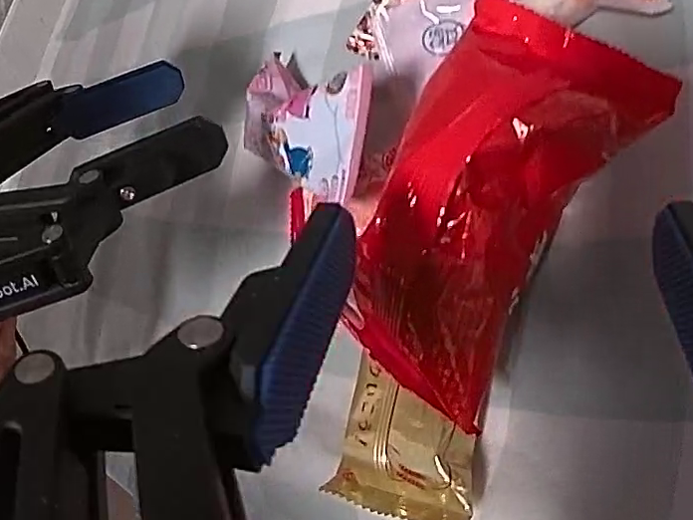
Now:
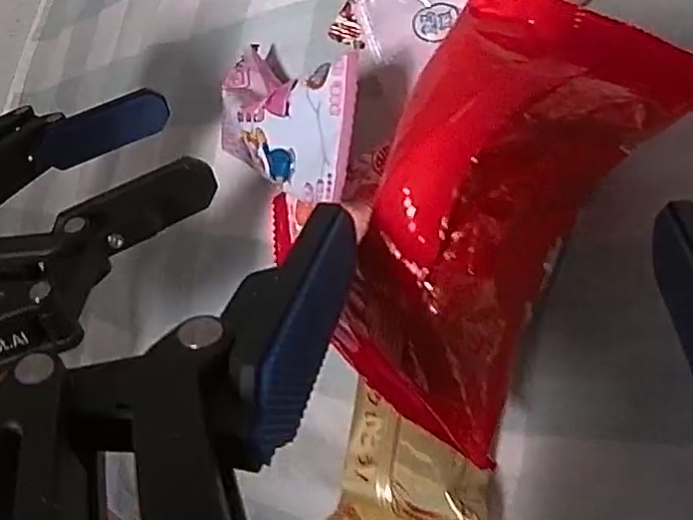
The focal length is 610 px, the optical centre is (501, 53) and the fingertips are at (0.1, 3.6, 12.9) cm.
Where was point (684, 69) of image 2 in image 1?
[657, 86]
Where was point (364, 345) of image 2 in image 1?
[368, 319]
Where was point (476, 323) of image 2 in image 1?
[467, 300]
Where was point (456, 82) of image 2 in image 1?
[457, 92]
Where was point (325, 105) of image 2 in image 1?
[341, 109]
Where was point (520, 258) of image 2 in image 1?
[508, 247]
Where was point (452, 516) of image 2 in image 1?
[440, 478]
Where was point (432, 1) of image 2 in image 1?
[440, 18]
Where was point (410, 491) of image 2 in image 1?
[404, 455]
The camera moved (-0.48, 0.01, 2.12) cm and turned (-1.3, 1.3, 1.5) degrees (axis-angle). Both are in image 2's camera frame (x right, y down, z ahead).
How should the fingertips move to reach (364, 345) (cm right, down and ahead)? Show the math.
Same point in image 1: (368, 319)
Lens distortion: too large to triangulate
Depth ≈ 12.1 cm
Right of the camera ≈ -3.0 cm
Down from the camera ≈ 6.4 cm
Offset = (right, down, depth) - fingertips = (-3.0, 6.4, 12.1) - (0.1, 3.6, 12.9) = (-3.1, 2.8, -0.8) cm
Between the fingers? no
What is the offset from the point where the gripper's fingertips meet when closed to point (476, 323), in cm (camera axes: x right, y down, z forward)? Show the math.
Same point in image 1: (467, 300)
Lens distortion: large, but it mostly cancels out here
With the camera's turn undone = (467, 300) rotated by (1.3, -1.3, -1.5) degrees = (460, 285)
Shift in y = 285 - 323 = -38 px
Pixels from centre = 285 - 53 = 232 px
Depth = (focal length · move down - pixels from centre · move ahead) / shift = (610 · 0.01 - 232 · 2.12) / (-38) = (6.1 - 491.84) / (-38) = -485.74 / (-38) = 12.8 cm
Right of the camera ≈ -0.6 cm
Down from the camera ≈ 6.1 cm
Offset = (right, down, depth) - fingertips = (-0.6, 6.1, 12.8) - (0.1, 3.6, 12.9) = (-0.7, 2.5, -0.1) cm
Between the fingers? no
